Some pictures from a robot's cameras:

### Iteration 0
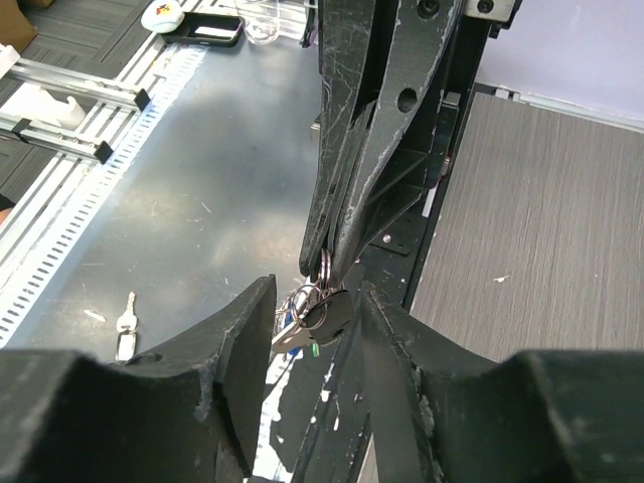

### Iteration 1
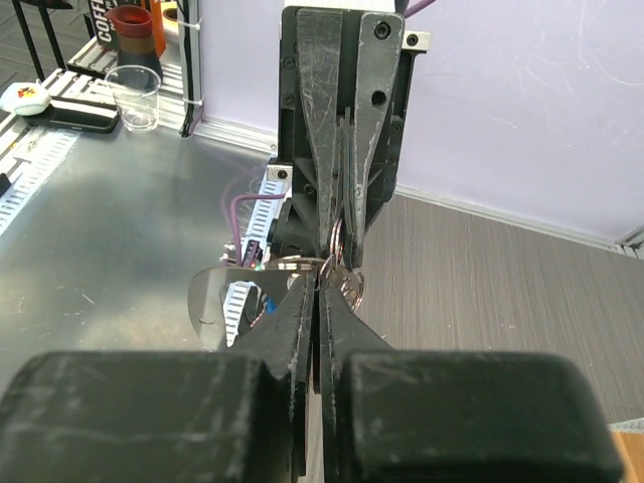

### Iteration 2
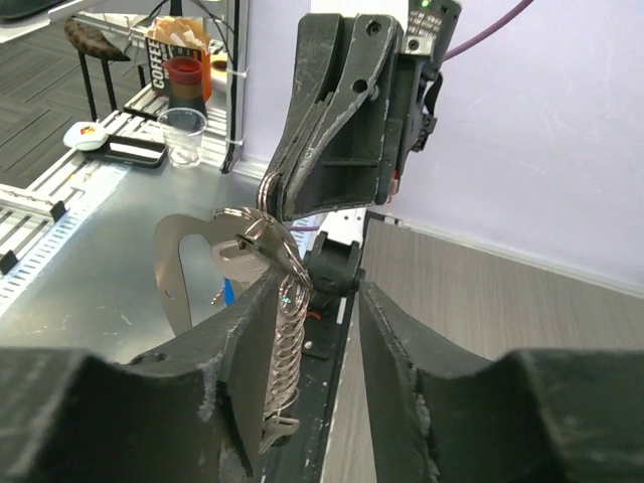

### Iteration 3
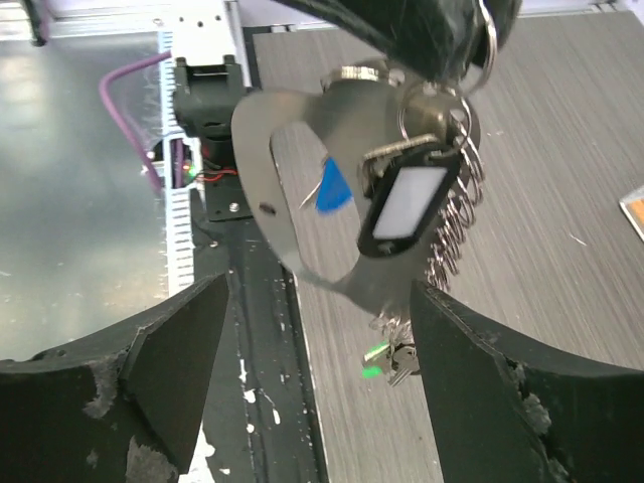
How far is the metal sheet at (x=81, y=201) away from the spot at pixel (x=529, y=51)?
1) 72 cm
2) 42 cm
1
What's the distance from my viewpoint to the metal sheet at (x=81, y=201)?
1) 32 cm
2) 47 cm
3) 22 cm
2
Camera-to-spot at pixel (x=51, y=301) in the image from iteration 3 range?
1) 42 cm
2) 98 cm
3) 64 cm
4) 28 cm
1
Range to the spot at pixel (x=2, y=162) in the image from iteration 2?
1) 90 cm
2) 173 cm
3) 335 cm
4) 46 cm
2
